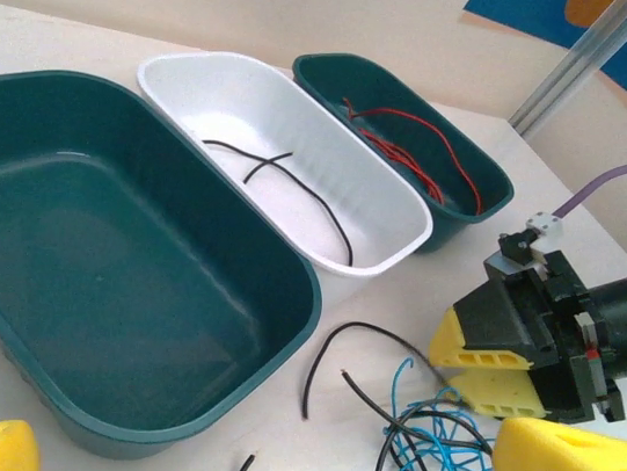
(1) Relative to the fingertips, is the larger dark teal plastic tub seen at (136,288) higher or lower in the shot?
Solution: In the shot, the larger dark teal plastic tub seen at (136,288) appears higher than the fingertips.
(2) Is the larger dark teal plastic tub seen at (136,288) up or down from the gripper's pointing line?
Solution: For pointing at the larger dark teal plastic tub seen at (136,288), the required vertical shift in the gripper frame is down.
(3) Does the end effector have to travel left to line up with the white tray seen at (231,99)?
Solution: yep
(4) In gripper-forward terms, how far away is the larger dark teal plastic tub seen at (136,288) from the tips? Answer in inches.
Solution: Something like 7.5 inches.
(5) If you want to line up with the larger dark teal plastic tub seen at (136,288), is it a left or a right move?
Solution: The larger dark teal plastic tub seen at (136,288)? left.
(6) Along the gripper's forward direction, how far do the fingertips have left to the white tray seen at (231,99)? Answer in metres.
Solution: The white tray seen at (231,99): 0.399 metres.
